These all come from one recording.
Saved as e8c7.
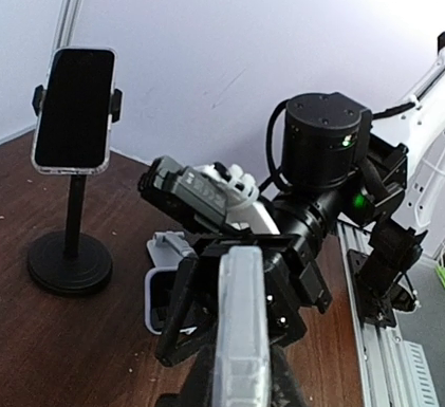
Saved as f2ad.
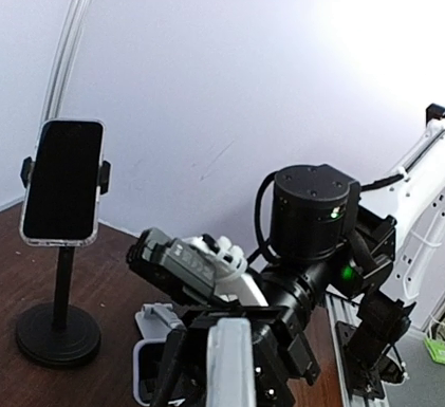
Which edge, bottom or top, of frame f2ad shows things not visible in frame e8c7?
Top

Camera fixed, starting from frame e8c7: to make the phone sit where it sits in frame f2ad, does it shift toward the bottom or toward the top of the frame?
Toward the bottom

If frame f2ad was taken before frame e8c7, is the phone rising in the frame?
Yes

